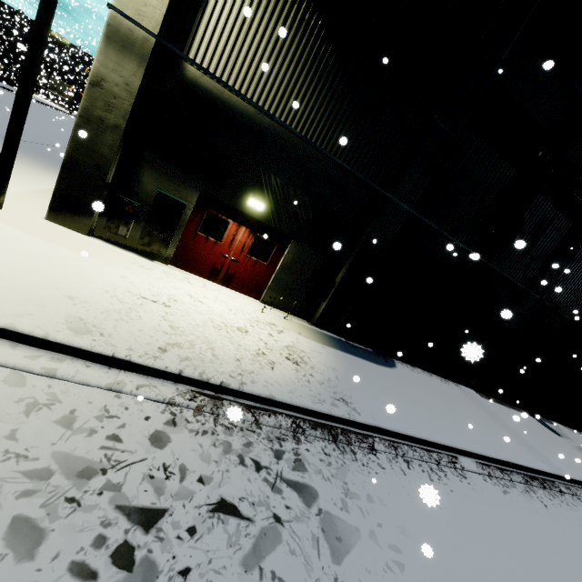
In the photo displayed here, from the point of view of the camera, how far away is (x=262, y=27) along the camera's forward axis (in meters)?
6.96

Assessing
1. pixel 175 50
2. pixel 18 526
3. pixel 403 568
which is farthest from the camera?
pixel 175 50

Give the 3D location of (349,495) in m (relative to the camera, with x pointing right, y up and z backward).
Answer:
(0.89, -3.09, -4.41)

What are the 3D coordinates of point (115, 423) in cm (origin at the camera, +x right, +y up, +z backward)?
(-216, -162, -357)

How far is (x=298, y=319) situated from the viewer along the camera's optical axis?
32.8 feet

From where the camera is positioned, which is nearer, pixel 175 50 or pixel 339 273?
pixel 175 50

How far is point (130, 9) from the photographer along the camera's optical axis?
20.2ft

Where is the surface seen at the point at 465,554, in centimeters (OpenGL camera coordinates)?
(269, -406, -449)

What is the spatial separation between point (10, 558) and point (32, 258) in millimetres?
4906

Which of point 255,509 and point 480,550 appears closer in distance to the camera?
point 255,509

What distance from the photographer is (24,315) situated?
4.02 meters

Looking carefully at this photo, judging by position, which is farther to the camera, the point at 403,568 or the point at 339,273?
the point at 339,273

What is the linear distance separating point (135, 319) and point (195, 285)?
291 cm

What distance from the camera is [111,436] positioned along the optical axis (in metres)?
3.41

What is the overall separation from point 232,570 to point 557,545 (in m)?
7.30

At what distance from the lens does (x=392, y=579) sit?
3.54 metres

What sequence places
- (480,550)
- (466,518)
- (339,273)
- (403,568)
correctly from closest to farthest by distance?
(403,568)
(480,550)
(466,518)
(339,273)

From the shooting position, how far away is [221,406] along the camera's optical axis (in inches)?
182

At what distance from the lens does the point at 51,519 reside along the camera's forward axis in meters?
2.50

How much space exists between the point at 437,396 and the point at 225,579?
9.29 metres

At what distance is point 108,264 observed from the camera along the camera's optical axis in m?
6.70

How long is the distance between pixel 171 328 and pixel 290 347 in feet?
10.2

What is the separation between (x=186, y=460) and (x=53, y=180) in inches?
456
